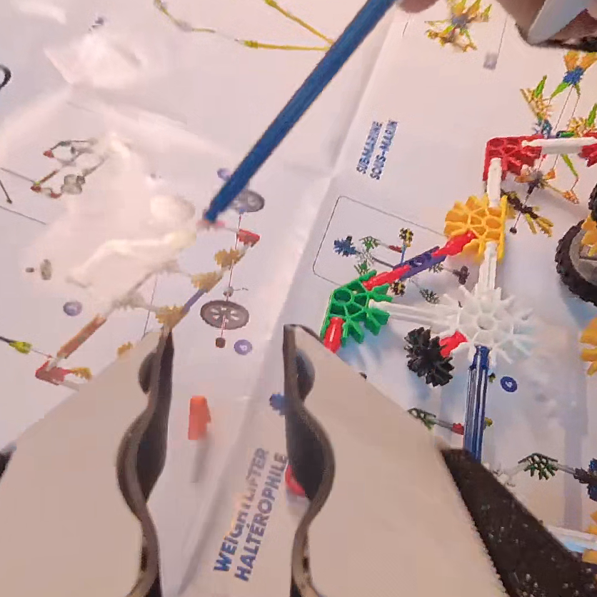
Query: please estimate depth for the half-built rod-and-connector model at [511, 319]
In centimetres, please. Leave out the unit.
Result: 22.5
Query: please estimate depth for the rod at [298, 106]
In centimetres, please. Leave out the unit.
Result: 12.0
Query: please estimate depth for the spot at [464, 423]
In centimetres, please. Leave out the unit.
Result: 21.6
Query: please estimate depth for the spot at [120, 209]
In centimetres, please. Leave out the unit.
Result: 23.7
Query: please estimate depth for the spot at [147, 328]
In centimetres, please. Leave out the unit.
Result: 20.9
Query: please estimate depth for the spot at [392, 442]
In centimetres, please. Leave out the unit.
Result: 9.7
